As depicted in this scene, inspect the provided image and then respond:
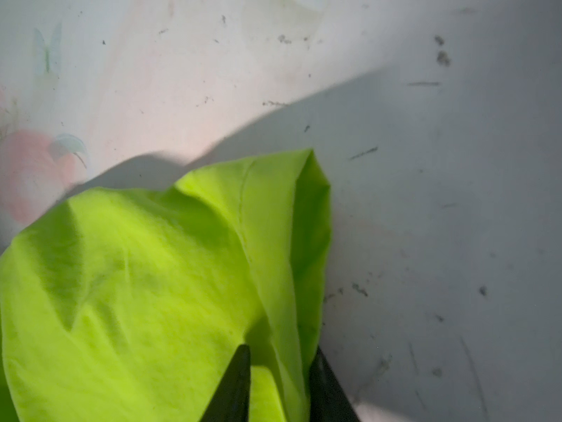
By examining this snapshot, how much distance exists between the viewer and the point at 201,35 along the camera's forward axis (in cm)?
10.9

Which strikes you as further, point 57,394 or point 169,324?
point 57,394

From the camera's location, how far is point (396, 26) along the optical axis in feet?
0.255

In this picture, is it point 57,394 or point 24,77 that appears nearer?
point 57,394

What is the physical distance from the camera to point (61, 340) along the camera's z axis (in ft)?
0.440

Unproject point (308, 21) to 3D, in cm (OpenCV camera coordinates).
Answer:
(1.0, -6.5, 8.9)

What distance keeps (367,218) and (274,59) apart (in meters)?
0.068

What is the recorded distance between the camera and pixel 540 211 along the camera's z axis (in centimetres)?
6.6

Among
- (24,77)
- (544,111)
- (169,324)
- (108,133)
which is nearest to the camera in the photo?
(544,111)

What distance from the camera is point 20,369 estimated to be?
155 mm

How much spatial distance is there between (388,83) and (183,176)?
91 millimetres

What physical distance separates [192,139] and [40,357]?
16.9 cm

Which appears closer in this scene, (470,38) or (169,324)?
(470,38)

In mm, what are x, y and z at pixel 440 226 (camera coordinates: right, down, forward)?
(50, 5, 76)

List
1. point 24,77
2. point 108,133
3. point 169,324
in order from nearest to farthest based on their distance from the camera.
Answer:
point 169,324
point 108,133
point 24,77

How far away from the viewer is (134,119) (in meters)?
0.131

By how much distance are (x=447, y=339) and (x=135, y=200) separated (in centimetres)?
14.3

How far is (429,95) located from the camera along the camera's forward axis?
0.075 metres

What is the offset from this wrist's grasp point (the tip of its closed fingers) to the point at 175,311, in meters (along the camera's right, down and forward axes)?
(-0.045, -0.009, 0.014)

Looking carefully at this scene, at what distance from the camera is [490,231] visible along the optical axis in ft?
0.232

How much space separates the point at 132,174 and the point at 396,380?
0.156 metres

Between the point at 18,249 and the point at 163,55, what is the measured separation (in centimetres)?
14.8

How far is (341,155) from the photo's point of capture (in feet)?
0.284

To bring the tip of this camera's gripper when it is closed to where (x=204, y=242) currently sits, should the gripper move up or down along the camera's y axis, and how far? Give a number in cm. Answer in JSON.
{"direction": "up", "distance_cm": 4.0}

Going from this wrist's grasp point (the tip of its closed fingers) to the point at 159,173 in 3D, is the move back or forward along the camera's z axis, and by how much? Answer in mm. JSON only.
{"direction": "forward", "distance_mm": 32}

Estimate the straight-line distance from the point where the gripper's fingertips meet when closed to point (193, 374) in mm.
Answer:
42

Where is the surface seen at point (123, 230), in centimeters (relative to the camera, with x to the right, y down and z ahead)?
(-8.4, 1.0, 12.2)
